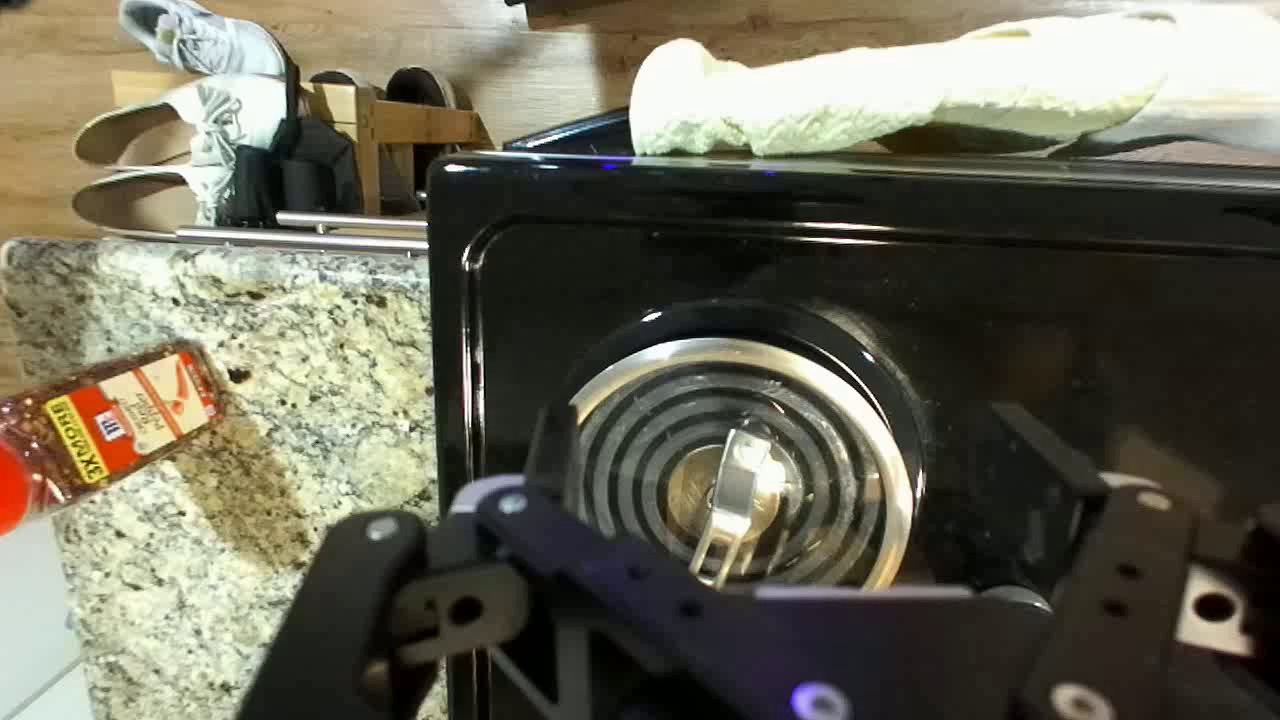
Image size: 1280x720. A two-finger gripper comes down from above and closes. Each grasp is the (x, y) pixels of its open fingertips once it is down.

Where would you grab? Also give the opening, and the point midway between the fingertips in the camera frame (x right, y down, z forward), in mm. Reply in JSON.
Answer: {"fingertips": [[690, 466], [772, 498]], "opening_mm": 40, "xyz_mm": [39, 55, 333]}

